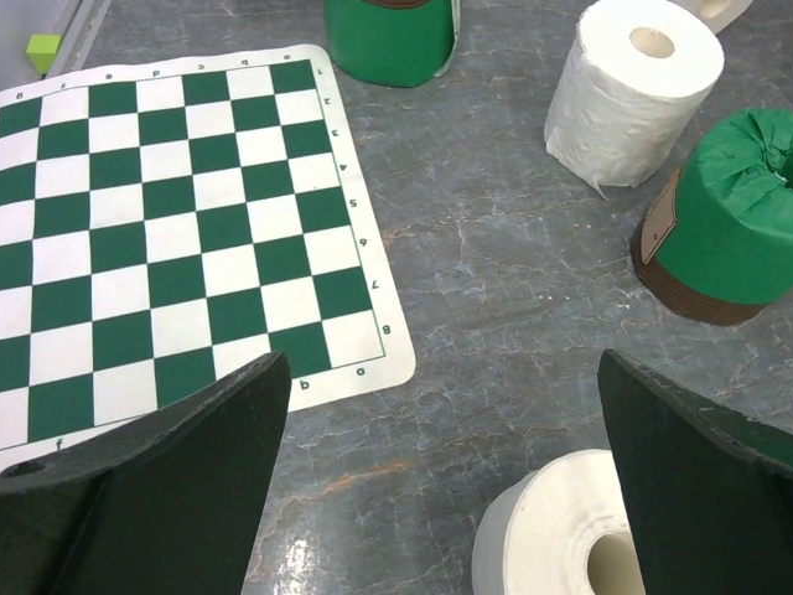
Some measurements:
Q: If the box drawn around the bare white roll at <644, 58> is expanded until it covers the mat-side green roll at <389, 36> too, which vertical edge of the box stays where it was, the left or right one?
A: Right.
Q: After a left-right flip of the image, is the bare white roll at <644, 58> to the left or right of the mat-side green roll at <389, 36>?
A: Left.
